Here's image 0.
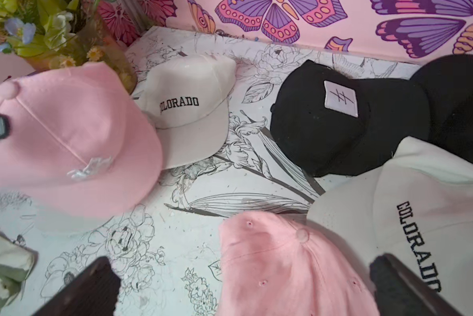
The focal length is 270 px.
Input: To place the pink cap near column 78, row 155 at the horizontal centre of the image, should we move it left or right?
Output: right
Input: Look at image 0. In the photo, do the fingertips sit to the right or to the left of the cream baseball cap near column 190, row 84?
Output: right
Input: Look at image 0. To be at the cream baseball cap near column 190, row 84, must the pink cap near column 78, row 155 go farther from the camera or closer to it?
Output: farther
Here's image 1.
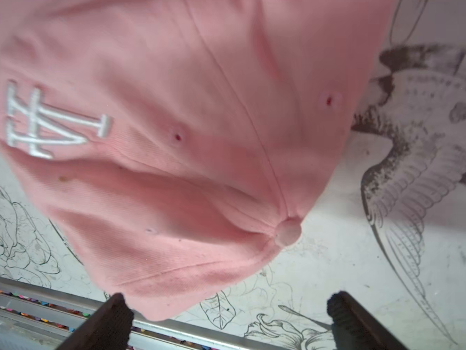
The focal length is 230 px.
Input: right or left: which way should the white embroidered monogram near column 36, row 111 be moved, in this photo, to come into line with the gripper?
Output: right
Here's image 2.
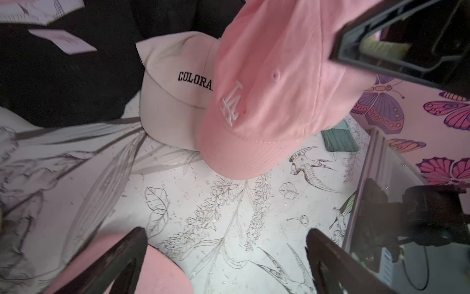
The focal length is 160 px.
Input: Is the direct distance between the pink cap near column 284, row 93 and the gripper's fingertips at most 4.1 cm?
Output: no
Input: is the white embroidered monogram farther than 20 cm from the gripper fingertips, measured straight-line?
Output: no
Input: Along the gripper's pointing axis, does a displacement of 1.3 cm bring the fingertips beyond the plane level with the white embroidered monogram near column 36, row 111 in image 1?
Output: no
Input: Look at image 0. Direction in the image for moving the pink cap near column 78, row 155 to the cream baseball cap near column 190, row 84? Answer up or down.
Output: up
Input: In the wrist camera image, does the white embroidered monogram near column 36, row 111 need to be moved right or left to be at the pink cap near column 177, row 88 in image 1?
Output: right
